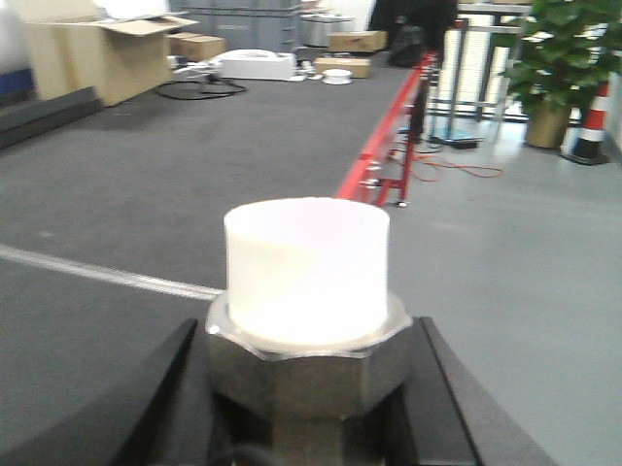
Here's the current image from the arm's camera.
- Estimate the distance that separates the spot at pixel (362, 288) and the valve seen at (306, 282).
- 1 cm
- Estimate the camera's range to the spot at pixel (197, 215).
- 92 cm
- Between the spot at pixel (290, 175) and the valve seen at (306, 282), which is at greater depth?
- The spot at pixel (290, 175)
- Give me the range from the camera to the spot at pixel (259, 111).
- 158 cm
